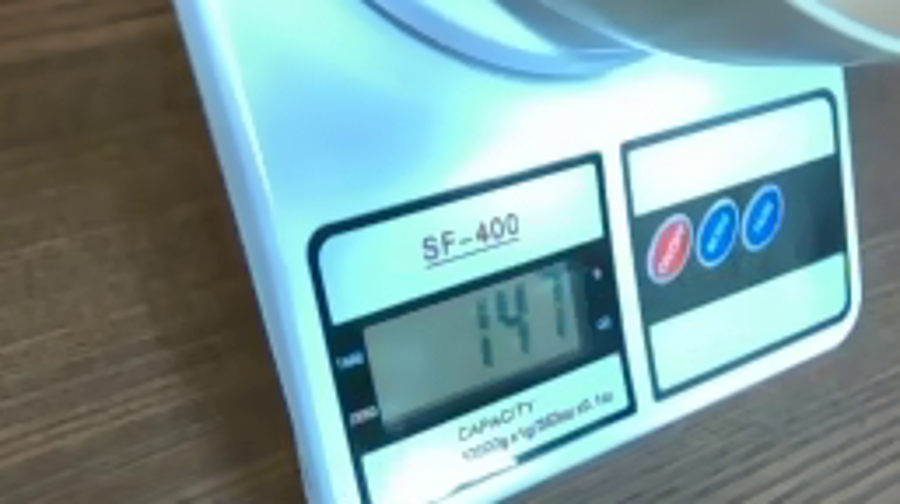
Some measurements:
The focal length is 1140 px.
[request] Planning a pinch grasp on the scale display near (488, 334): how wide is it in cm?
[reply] 1.9cm
